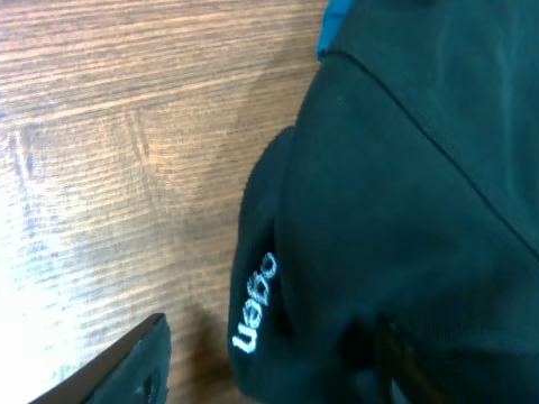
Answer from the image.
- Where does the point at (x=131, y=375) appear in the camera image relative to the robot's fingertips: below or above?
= below
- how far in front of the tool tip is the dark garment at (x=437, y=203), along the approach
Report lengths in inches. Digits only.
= 1.2
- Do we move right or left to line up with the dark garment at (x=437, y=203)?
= right
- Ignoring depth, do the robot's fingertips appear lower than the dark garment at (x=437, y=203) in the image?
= yes
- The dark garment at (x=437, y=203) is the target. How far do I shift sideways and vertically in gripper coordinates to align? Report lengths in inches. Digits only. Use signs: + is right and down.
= 2.0, -0.9
